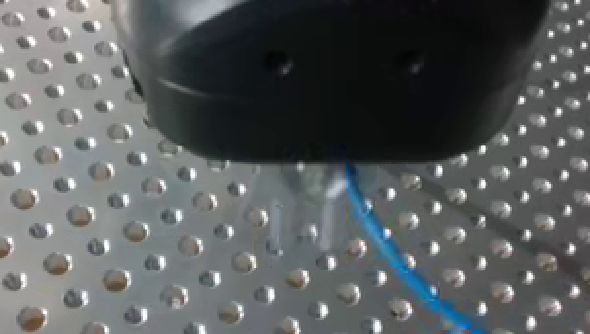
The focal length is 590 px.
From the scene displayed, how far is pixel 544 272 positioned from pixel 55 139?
0.657 feet

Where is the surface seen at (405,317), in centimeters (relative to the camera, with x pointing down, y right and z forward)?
(5.5, 4.0, 21.7)

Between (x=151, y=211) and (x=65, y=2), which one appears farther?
(x=65, y=2)

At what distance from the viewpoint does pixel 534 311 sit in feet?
0.763

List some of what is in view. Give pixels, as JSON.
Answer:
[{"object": "cable", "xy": [442, 309]}]

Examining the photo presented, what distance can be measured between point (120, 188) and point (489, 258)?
0.486 ft

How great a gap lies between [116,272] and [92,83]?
87 millimetres

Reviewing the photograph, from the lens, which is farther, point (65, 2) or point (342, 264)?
point (65, 2)

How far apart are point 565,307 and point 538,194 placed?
0.054 meters

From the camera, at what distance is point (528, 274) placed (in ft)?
0.793

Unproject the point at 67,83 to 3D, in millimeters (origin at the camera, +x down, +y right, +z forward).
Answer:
(-34, -92, 240)

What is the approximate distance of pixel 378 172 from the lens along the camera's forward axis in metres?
0.253

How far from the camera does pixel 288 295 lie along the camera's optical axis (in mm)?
210

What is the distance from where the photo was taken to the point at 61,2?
264 mm

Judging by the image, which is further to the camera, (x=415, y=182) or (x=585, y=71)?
(x=585, y=71)

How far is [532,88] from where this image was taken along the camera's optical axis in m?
0.309

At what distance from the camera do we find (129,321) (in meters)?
0.191

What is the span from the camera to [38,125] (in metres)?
0.226
